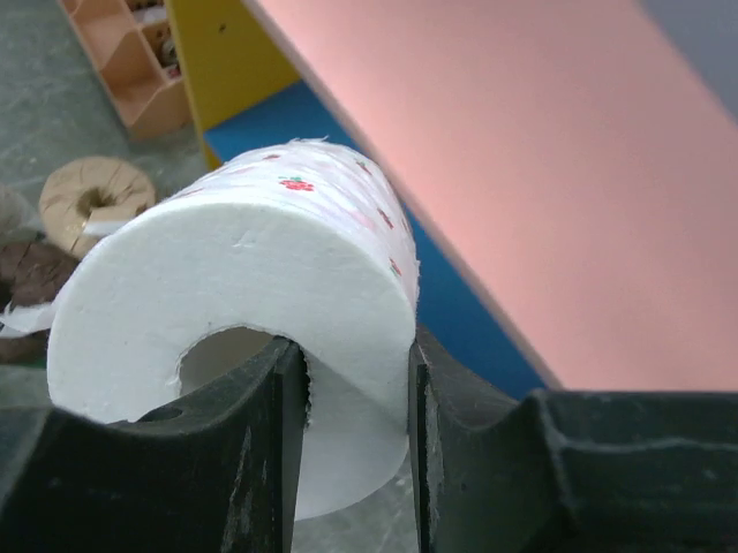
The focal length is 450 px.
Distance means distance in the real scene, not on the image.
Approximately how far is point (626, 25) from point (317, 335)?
0.275 metres

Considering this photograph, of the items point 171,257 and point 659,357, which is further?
point 659,357

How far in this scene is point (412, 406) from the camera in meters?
0.123

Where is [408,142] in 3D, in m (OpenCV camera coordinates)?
(0.015, -0.061, 0.212)

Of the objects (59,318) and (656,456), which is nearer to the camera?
(656,456)

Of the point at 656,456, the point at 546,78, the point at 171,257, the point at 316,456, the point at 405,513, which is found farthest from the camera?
the point at 405,513

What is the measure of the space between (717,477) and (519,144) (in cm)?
21.7

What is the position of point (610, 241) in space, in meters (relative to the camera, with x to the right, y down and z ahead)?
(0.118, -0.016, 0.229)

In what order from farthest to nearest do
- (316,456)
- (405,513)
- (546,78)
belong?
(405,513) > (546,78) > (316,456)

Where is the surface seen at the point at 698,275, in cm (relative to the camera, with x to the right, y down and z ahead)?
(17.0, 0.1, 23.8)

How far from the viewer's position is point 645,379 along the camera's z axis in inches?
8.48

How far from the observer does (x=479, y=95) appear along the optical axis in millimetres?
229

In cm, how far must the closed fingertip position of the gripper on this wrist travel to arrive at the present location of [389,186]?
7.3

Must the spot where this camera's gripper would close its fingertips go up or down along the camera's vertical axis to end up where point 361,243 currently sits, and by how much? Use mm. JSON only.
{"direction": "up", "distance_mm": 24}

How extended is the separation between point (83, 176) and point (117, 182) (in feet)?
0.106

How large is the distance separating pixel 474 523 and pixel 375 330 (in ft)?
0.210

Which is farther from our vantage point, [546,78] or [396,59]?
[546,78]

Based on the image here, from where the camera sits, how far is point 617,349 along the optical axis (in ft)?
0.706

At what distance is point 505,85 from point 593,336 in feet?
0.440

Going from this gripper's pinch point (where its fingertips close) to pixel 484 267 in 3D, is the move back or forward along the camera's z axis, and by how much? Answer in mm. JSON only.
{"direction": "forward", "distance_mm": 58}

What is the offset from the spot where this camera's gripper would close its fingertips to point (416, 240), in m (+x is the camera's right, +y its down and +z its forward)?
(0.045, -0.052, 0.333)

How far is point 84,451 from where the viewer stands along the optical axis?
3.4 centimetres

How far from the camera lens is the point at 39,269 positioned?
0.412 m

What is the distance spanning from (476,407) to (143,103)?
2.167ft

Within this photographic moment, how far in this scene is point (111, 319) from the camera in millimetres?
116

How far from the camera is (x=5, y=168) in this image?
1.766 feet

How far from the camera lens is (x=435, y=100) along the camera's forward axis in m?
0.221
